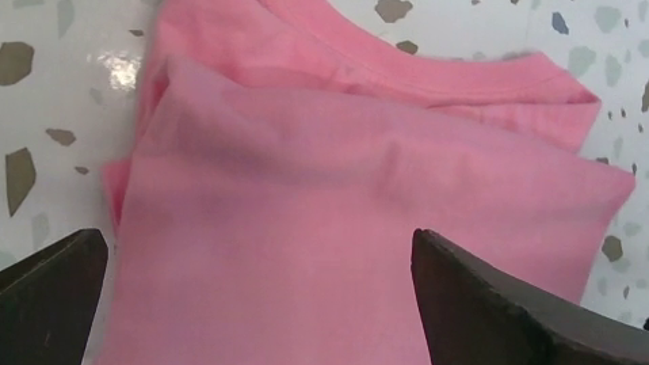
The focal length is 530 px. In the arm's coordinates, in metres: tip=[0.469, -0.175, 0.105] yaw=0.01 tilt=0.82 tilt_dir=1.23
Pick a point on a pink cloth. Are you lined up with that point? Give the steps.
Pink cloth: pixel (298, 143)
Where the gripper would land if it went straight down: (209, 205)
Gap right in the image ≈ 0.032 m
Gap up in the image ≈ 0.024 m
Image right, in the arm's axes = (cos(yaw), sin(yaw)) = (cos(0.01), sin(0.01)) = (1.000, 0.010)
Image up, in the arm's axes = (-sin(yaw), cos(yaw)) = (-0.010, 1.000)
Move = gap right · image right + gap up · image up = 0.032 · (1.000, 0.010) + 0.024 · (-0.010, 1.000) = (0.032, 0.024) m
Target = tip + move = (0.469, -0.175) + (0.032, 0.024) = (0.501, -0.151) m
Length of the move = √(0.032² + 0.024²) = 0.040 m
Lined up (within 0.02 m)? 0.040 ≥ 0.02, so no
